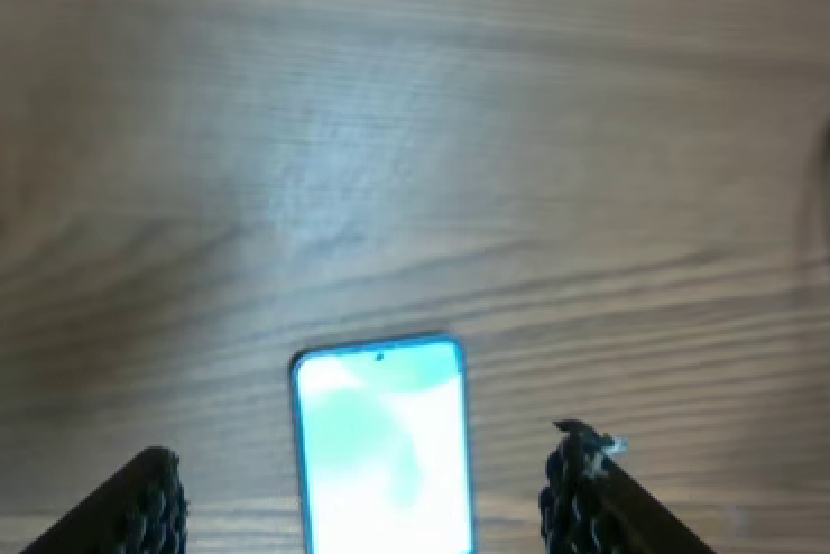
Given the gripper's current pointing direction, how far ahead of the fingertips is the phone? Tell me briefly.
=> 6.8 in.
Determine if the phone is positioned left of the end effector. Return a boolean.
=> False
